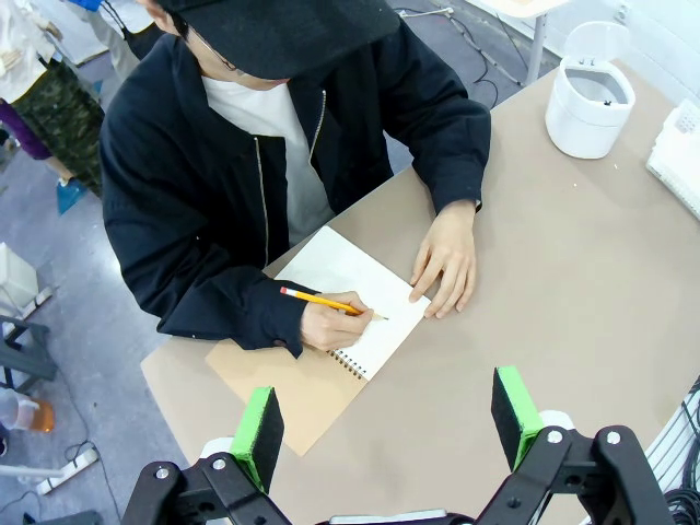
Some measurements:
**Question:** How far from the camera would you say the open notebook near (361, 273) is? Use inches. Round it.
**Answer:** 23 in.

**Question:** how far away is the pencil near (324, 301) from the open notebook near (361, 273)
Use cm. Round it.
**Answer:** 10 cm.

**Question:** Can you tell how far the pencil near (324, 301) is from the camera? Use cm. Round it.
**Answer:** 50 cm.

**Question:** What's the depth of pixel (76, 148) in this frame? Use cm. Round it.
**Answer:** 141 cm.

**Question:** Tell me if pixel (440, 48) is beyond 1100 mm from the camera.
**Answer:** Yes.

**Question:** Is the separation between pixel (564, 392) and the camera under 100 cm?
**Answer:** Yes.

